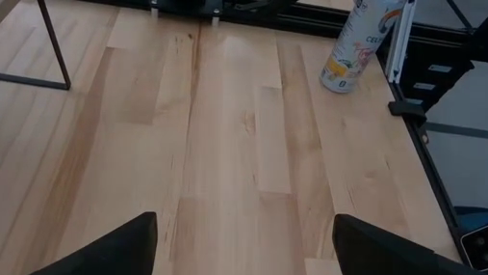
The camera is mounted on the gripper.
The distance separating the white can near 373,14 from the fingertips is 40.3 centimeters.
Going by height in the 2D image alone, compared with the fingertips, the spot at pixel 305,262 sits lower.
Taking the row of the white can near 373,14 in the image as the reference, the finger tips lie below it.
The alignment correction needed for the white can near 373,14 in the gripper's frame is 17.8 centimeters right and 11.5 centimeters up.
